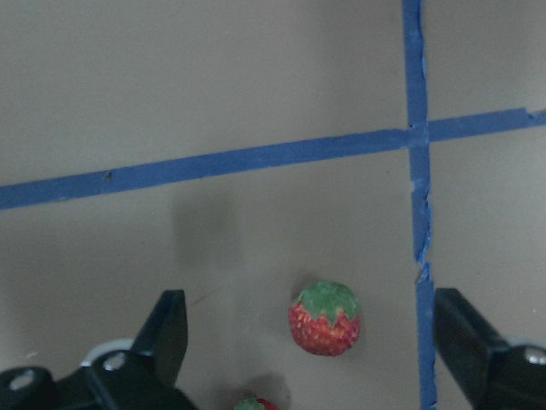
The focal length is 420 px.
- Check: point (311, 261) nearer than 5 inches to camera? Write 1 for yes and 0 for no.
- 0
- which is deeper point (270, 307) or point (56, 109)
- point (270, 307)
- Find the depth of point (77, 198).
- approx. 6.9 inches
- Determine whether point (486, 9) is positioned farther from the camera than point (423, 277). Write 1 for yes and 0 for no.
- 0
